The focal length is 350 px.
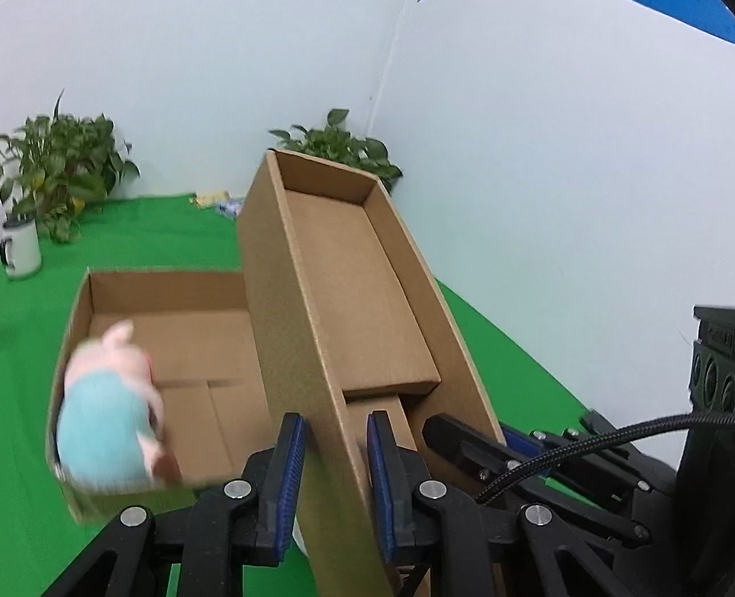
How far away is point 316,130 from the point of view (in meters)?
1.155

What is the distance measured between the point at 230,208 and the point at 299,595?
1016 millimetres

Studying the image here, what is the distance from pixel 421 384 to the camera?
0.538 feet

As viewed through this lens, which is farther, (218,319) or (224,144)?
(224,144)

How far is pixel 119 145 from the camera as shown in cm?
89.4

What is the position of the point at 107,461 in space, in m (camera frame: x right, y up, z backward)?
(-0.194, -0.119, -0.188)

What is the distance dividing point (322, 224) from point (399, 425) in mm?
118

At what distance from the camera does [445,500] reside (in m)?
0.071

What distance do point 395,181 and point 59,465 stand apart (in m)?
1.198

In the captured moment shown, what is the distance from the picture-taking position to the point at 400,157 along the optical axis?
1157mm

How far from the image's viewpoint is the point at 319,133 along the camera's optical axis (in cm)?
114.8

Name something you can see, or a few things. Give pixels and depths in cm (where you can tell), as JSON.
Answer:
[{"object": "shallow cardboard lid", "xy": [338, 276], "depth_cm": 17.8}, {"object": "white mug", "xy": [20, 248]}, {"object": "open cardboard box", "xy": [109, 288], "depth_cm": 43.2}]

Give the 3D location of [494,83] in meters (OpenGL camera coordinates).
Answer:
(0.364, 0.609, -0.806)

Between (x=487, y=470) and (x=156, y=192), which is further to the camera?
(x=156, y=192)

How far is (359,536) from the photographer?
9.5 cm

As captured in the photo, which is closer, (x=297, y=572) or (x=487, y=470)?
(x=487, y=470)

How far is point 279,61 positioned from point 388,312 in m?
1.252

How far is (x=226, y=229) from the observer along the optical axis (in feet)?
2.962
